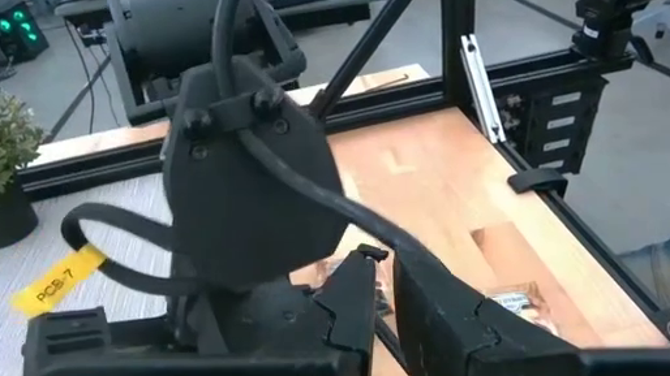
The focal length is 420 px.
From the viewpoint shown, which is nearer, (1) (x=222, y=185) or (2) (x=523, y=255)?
(1) (x=222, y=185)

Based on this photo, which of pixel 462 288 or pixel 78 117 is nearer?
pixel 462 288

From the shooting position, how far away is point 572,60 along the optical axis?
2.101ft

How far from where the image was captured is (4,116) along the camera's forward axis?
1.503ft

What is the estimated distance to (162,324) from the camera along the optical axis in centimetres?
22.4

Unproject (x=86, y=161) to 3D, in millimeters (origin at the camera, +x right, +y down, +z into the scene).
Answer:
(-369, -39, 626)

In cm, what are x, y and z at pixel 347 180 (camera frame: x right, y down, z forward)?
(1.5, -1.0, 52.4)

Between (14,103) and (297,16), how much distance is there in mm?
606

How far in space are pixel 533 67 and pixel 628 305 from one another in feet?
1.434

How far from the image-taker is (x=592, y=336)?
1.058 ft

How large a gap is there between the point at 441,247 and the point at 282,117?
12.36 inches

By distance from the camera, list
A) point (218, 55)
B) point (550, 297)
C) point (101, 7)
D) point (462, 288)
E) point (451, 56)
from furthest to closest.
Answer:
point (101, 7) → point (451, 56) → point (550, 297) → point (218, 55) → point (462, 288)

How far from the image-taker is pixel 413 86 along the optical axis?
649 mm

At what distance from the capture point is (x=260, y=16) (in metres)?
0.199

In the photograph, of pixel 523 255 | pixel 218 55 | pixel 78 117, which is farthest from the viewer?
pixel 78 117

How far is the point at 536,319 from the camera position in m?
0.335

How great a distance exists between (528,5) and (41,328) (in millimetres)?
3508

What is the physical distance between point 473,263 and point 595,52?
44.5cm

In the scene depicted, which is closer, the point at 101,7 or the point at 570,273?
the point at 570,273

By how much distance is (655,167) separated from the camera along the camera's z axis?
5.180 feet

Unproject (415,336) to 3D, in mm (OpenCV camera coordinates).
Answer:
(16, 30, 85)

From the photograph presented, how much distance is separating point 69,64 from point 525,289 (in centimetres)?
419.8

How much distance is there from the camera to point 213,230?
140 mm
